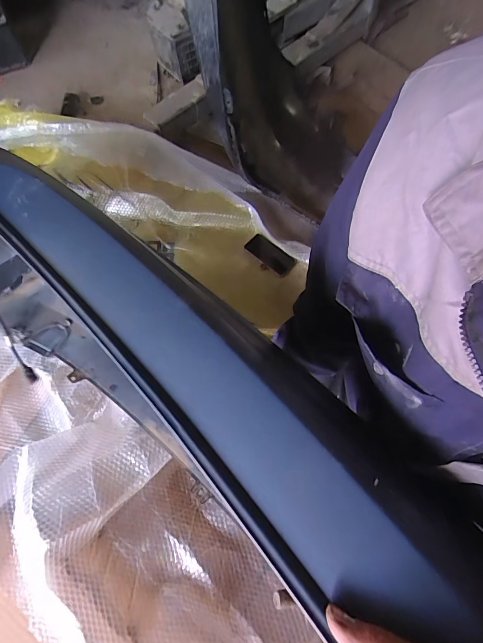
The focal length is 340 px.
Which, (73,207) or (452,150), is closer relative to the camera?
(452,150)

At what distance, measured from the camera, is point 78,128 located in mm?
1125

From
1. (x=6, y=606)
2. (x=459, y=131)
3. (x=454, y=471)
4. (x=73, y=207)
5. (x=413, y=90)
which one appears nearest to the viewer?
(x=459, y=131)

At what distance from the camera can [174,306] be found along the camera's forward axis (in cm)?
34.8

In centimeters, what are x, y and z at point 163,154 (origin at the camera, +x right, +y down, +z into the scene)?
(-24.9, -53.4, 109.0)

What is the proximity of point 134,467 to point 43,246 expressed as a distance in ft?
1.649

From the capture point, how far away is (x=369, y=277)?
30.8cm

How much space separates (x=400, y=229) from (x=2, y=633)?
1.074 metres

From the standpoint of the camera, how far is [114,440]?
749mm

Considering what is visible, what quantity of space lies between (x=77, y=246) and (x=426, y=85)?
38.1cm

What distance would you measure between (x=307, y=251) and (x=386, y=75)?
0.951m

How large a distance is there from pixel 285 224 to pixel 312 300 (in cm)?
62.5

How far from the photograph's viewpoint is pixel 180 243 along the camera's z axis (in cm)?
110.5

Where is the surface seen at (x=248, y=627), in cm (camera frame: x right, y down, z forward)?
(1.4, 60.0, 66.8)

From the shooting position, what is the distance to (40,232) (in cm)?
43.3

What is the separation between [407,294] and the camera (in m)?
0.287

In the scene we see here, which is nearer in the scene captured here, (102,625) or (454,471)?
(454,471)

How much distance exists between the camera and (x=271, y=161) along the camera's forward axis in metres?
1.127

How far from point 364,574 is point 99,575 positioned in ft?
2.100

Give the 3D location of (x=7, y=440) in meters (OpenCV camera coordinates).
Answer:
(-0.608, 0.310, 0.882)

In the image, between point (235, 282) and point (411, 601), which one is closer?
point (411, 601)

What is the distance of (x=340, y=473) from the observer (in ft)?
0.894

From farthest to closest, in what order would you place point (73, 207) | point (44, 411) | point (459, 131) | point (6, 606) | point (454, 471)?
point (44, 411)
point (6, 606)
point (73, 207)
point (454, 471)
point (459, 131)
